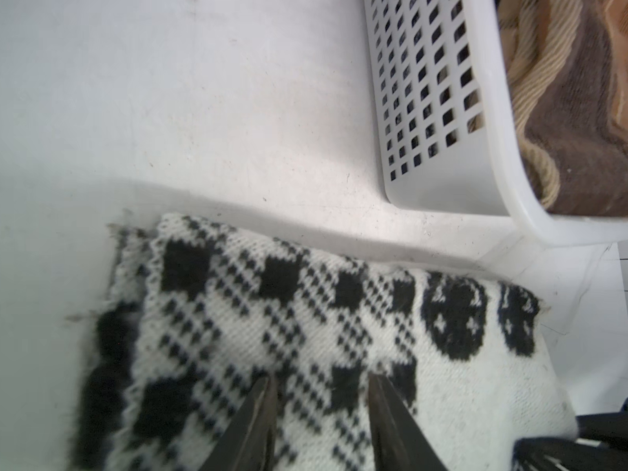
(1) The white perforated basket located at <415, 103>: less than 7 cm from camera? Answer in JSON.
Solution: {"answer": false}
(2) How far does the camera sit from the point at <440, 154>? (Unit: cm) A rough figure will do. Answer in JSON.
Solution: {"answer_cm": 14}
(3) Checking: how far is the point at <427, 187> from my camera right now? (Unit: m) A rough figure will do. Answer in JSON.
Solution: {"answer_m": 0.16}
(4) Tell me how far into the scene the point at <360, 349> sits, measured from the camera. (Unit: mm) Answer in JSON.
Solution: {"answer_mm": 155}
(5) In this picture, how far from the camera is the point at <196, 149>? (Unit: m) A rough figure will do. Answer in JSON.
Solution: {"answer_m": 0.14}
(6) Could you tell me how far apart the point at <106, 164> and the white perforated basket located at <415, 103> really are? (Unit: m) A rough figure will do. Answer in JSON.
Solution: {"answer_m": 0.17}
